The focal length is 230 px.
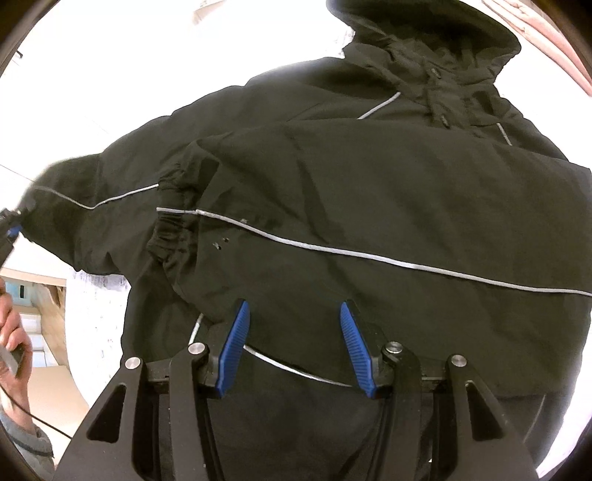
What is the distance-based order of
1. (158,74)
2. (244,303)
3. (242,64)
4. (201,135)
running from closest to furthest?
(244,303)
(201,135)
(242,64)
(158,74)

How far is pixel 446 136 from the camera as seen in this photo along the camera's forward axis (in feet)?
0.459

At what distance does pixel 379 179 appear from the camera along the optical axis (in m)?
0.145

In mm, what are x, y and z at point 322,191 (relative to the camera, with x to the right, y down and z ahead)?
(18, -37, 151)

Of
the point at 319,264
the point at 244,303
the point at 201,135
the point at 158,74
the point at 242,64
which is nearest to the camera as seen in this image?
the point at 244,303

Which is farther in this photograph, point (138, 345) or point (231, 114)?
point (231, 114)

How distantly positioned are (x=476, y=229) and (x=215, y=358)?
0.178 meters

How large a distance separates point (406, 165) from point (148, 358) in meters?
0.237

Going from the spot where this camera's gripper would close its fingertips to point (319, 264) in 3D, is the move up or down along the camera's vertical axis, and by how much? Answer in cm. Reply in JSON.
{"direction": "up", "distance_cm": 2.5}

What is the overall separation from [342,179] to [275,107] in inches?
4.11

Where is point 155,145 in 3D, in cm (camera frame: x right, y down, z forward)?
(-15.2, -10.9, 19.6)

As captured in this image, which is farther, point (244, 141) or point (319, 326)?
point (244, 141)

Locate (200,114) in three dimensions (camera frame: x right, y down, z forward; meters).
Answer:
(-0.101, -0.140, 0.198)

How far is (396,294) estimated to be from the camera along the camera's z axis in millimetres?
128

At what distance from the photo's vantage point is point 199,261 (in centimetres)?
14.9

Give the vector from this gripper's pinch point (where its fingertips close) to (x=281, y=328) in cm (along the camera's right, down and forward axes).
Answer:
(-1.0, 1.2, -0.1)

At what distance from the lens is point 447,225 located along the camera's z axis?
0.434 feet

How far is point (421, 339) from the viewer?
11.8cm

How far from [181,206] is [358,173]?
133mm

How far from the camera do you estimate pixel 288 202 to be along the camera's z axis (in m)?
0.152

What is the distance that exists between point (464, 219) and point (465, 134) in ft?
0.268

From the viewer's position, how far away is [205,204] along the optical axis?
0.155m

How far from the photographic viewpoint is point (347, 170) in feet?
0.490

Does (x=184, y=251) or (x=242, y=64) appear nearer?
(x=184, y=251)

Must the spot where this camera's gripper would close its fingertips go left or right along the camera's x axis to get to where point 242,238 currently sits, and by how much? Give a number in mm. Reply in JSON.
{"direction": "left", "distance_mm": 36}

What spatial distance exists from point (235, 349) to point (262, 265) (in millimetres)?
64

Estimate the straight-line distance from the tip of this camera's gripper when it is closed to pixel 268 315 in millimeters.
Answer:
18
